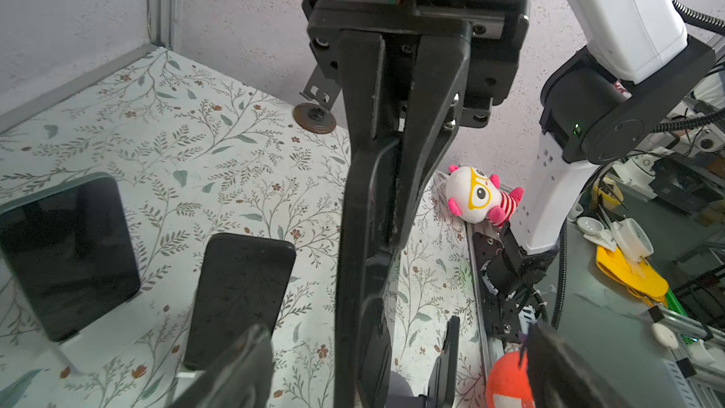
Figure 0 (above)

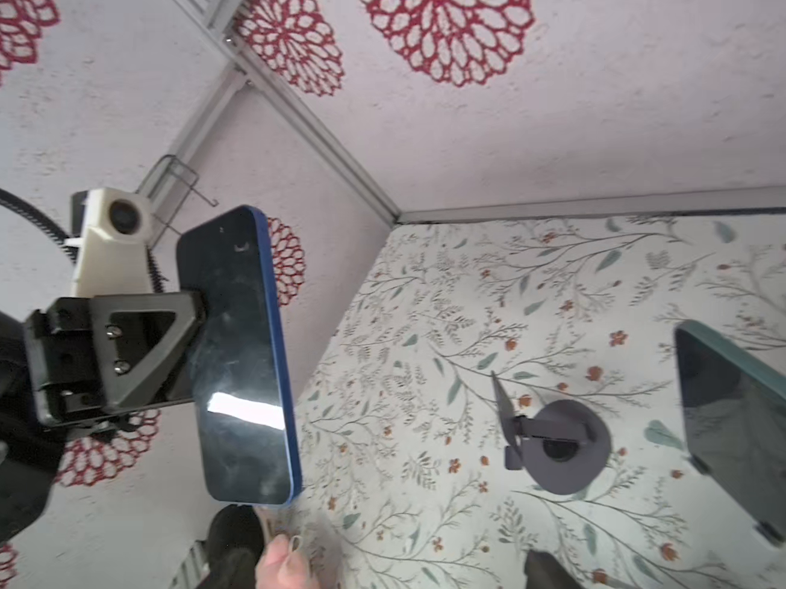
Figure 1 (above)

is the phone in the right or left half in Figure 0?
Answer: left
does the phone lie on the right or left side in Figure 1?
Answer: left
